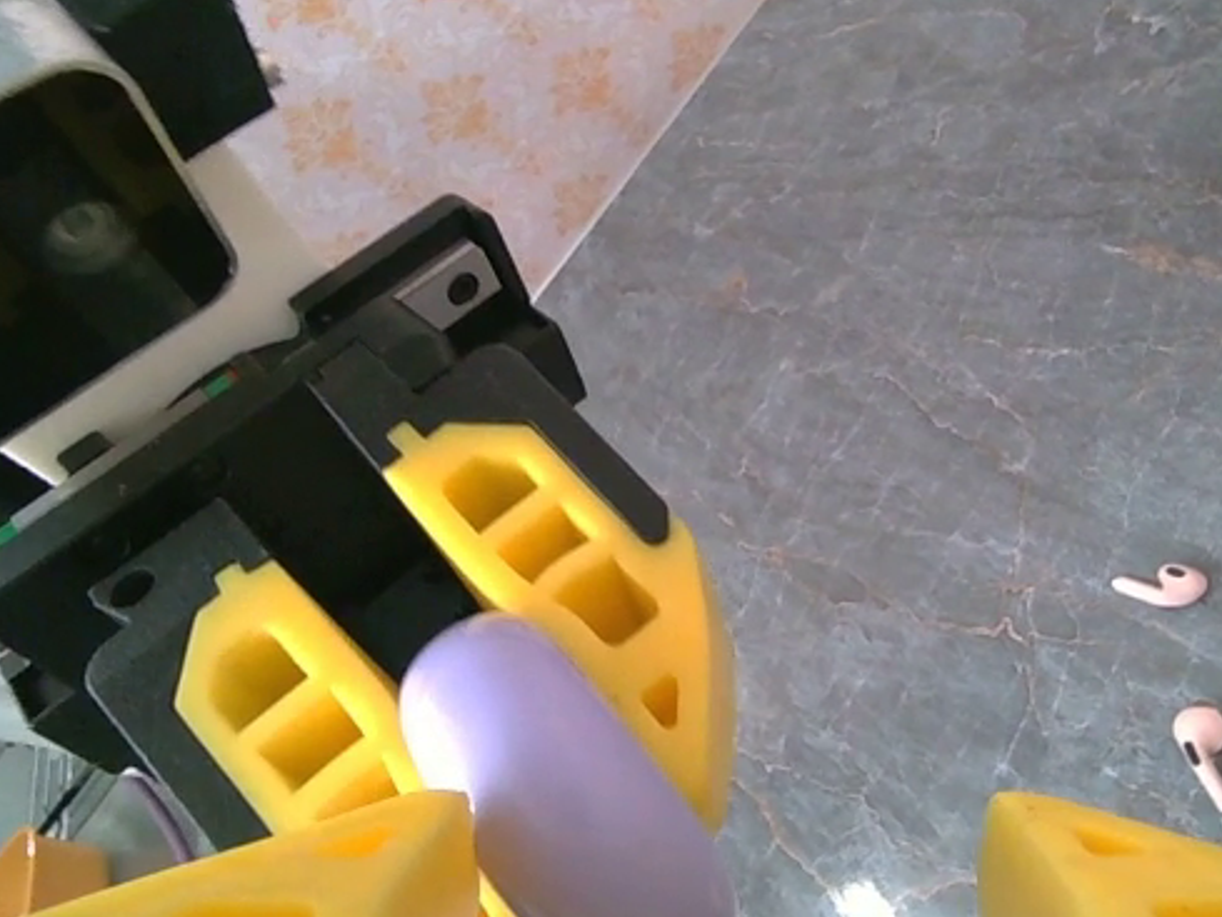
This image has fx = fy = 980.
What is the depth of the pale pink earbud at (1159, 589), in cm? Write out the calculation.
Real span ≈ 2.5 cm
Opposite edges: (1133, 597), (1206, 577)
Apparent span = √((1206 − 1133)² + (597 − 577)²) = 76 px
Depth = focal length × real span ÷ apparent span = 980 × 2.5 ÷ 76 = 32.2 cm
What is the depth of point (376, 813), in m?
0.083
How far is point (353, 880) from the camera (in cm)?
7.1
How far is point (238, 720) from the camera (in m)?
0.118
